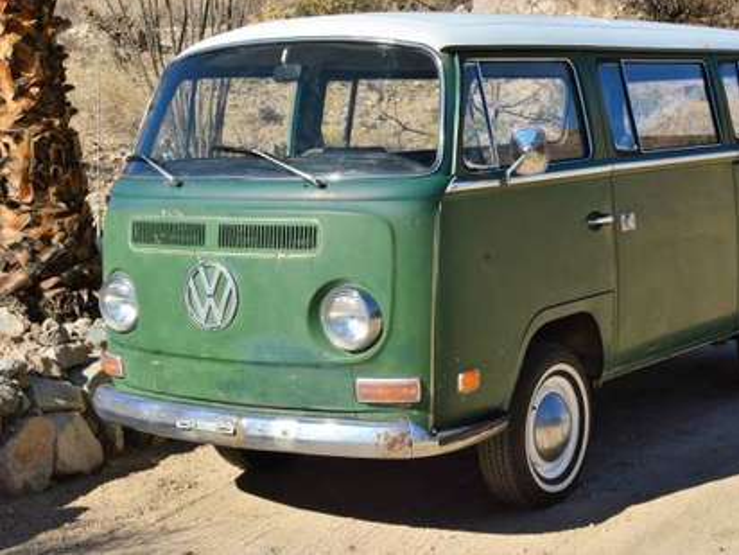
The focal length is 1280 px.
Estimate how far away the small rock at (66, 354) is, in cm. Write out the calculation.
Opposite edges: (50, 361), (89, 349)
True size ≈ 20.9 cm
Size in the image = √((89 - 50)² + (361 - 349)²) = 41 px
Depth = focal length · true size / size in the image = 1280 · 20.9 / 41 = 652.5 cm
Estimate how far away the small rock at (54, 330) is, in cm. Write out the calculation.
Opposite edges: (39, 332), (68, 332)
True size ≈ 15.8 cm
Size in the image = 68 - 39 = 29 px
Depth = focal length · true size / size in the image = 1280 · 15.8 / 29 = 697.4 cm
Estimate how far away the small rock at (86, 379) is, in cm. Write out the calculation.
Opposite edges: (71, 381), (102, 364)
True size ≈ 18.0 cm
Size in the image = √((102 - 71)² + (381 - 364)²) = 35 px
Depth = focal length · true size / size in the image = 1280 · 18.0 / 35 = 658.3 cm
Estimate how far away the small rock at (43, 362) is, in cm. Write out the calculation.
Opposite edges: (27, 367), (60, 367)
True size ≈ 16.4 cm
Size in the image = 60 - 27 = 33 px
Depth = focal length · true size / size in the image = 1280 · 16.4 / 33 = 636.1 cm
